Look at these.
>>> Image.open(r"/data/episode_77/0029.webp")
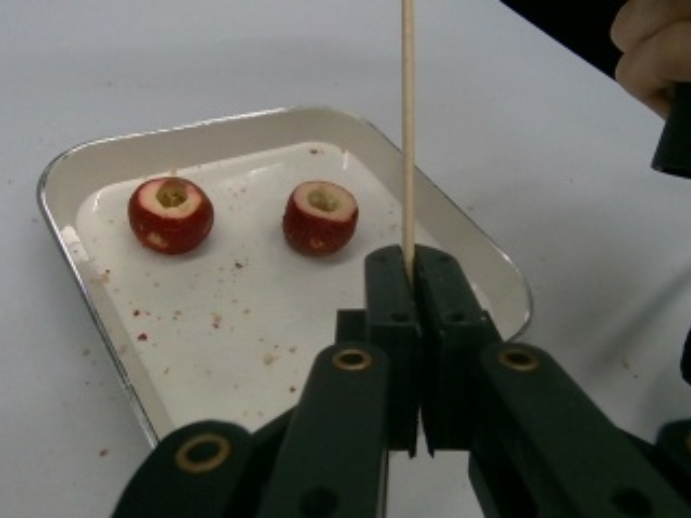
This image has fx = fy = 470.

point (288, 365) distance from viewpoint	15.9 cm
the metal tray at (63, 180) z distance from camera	17.4 cm
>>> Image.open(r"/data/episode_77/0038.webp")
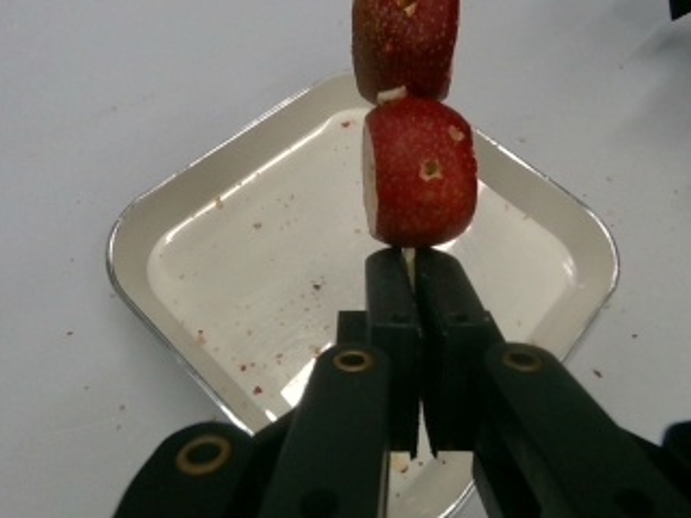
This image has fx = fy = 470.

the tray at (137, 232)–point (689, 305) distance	22.2 cm
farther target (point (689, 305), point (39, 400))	point (689, 305)
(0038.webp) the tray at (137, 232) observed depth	17.6 cm
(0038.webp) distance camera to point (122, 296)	15.6 cm
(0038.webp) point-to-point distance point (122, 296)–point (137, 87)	12.3 cm
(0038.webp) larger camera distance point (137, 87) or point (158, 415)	point (137, 87)
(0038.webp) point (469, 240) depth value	19.4 cm
